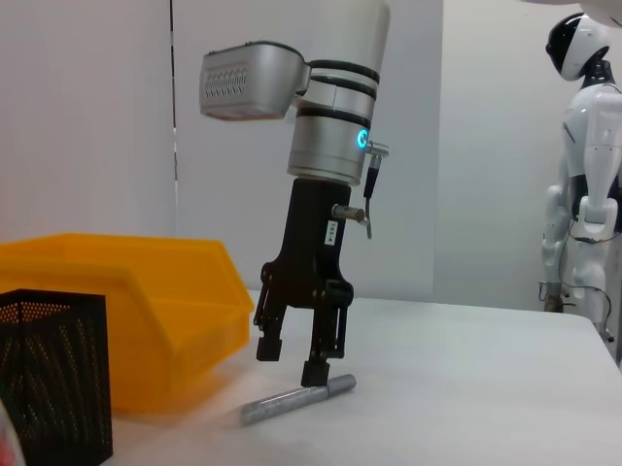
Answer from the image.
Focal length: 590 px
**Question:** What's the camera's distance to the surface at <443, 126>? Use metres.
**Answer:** about 2.428 metres

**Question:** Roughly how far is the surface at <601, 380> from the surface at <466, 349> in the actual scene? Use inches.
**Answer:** about 5.0 inches

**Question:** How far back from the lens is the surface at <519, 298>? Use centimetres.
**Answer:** about 247.0 centimetres

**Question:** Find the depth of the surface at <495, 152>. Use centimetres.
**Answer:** about 240.4 centimetres

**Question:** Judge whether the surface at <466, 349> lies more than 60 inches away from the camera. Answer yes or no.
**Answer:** no

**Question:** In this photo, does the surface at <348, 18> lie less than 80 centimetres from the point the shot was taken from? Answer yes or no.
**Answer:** yes

